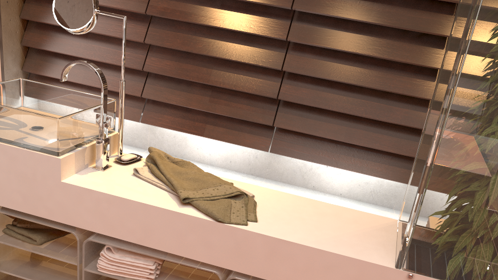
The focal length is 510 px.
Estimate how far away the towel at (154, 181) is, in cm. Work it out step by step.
Endpoints: (133, 168), (253, 197)
True size ~ 42.3 cm
Size in pixels = sqrt((253 - 133)**2 + (197 - 168)**2) = 123 px
Distance from the camera = focal length * true size / size in pixels = 510 * 42.3 / 123 = 175.4 cm
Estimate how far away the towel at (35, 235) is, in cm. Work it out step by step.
Endpoints: (3, 229), (65, 235)
True size ~ 23.2 cm
Size in pixels = sqrt((65 - 3)**2 + (235 - 229)**2) = 62 px
Distance from the camera = focal length * true size / size in pixels = 510 * 23.2 / 62 = 190.8 cm
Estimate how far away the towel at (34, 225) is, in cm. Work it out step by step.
Endpoints: (13, 218), (53, 228)
True size ~ 15.7 cm
Size in pixels = sqrt((53 - 13)**2 + (228 - 218)**2) = 41 px
Distance from the camera = focal length * true size / size in pixels = 510 * 15.7 / 41 = 195.3 cm
